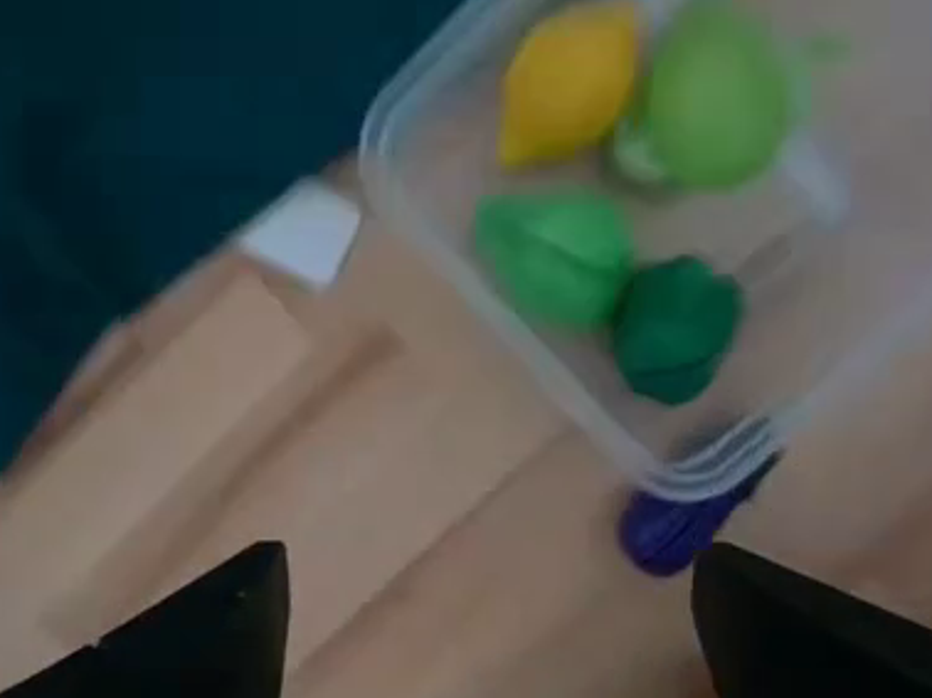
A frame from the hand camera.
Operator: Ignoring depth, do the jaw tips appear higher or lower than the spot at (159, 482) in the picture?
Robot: lower
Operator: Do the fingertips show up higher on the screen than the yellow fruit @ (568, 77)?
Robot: no
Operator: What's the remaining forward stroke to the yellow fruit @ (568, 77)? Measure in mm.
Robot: about 199 mm
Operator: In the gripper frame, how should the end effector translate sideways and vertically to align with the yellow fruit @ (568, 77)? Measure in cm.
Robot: right 3.9 cm / up 8.2 cm
